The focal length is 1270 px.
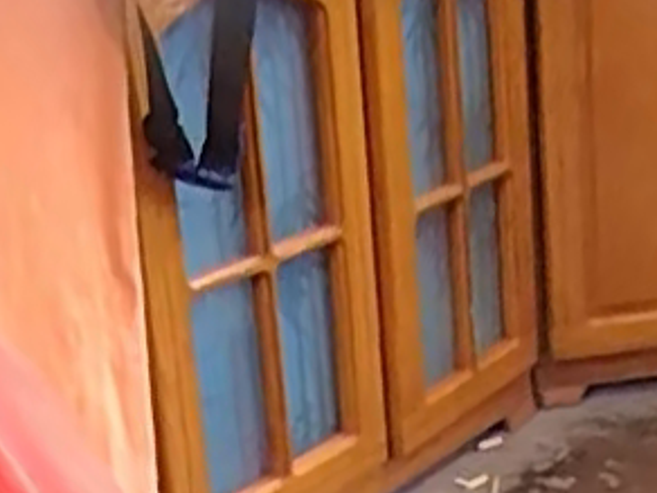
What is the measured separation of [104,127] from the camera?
1.041 m

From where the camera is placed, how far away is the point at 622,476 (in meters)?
1.517

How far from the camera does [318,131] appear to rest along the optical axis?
126.7cm

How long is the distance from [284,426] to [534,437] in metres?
0.448

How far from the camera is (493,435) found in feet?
5.290

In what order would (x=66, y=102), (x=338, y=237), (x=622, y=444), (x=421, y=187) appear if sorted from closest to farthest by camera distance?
(x=66, y=102) → (x=338, y=237) → (x=421, y=187) → (x=622, y=444)

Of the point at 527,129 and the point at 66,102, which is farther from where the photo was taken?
the point at 527,129

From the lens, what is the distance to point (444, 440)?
1502 millimetres

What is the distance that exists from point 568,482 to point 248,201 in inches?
22.07

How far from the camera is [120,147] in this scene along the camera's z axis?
105.1cm

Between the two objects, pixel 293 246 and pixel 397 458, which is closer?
pixel 293 246

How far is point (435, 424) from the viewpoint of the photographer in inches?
57.79

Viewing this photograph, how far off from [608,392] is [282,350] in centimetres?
62.3

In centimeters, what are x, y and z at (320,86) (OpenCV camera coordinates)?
(-0.7, -15.8, 126.1)

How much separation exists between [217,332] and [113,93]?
0.305m

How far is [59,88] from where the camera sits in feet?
3.326

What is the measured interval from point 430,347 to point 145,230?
0.451m

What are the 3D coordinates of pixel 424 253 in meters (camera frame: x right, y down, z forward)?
(0.105, 0.007, 1.394)

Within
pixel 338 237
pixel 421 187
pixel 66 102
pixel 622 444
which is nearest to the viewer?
pixel 66 102

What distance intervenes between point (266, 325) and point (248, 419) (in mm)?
103

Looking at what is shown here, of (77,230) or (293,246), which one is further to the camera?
(293,246)

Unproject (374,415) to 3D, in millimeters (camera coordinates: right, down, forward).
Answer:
(50, 182, 1365)

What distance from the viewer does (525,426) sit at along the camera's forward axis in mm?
1599
